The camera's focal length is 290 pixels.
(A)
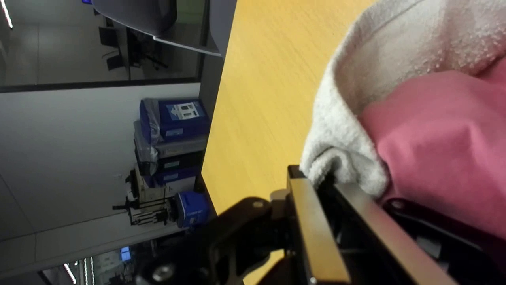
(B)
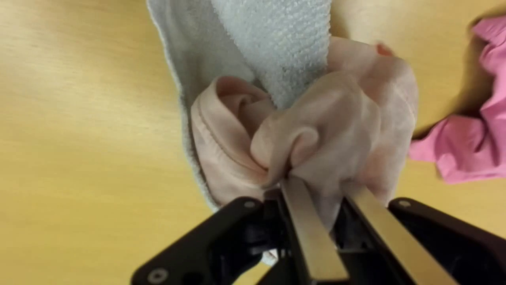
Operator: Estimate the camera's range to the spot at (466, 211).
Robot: 52 centimeters
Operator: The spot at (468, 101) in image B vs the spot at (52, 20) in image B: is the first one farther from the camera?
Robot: yes
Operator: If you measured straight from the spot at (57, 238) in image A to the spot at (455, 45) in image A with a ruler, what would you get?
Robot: 398 centimeters
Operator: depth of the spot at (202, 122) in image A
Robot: 247 centimeters
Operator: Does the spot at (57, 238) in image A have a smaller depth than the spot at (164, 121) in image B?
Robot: no
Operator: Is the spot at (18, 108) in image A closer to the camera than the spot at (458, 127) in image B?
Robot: no
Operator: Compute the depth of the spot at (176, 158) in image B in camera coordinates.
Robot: 39 centimeters
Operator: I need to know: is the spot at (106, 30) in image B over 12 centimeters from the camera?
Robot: yes
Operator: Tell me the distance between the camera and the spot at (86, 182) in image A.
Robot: 288 centimeters
